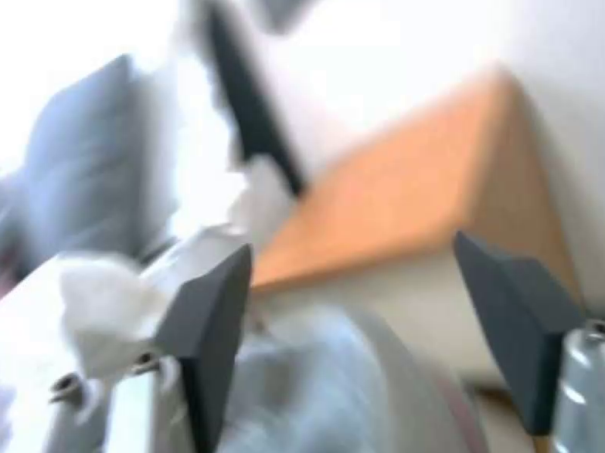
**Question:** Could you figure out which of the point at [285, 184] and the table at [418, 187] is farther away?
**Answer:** The point at [285, 184] sits farther back.

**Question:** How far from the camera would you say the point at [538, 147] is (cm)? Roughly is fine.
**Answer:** Estimated at 57cm.

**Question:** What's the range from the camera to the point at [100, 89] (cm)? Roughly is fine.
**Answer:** The point at [100, 89] sits about 67cm away.

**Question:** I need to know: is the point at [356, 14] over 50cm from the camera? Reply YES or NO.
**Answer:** YES

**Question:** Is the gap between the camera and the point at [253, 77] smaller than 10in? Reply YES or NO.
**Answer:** NO

